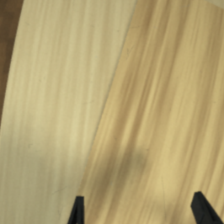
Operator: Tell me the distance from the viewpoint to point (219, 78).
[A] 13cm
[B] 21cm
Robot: B
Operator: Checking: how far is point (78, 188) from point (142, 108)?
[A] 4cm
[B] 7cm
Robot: B
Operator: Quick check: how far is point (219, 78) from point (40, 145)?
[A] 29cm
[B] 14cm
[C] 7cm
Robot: B
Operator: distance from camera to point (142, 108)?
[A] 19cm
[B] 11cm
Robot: A
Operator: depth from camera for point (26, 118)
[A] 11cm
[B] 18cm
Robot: B
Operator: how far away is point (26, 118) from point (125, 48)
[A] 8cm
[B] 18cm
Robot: A
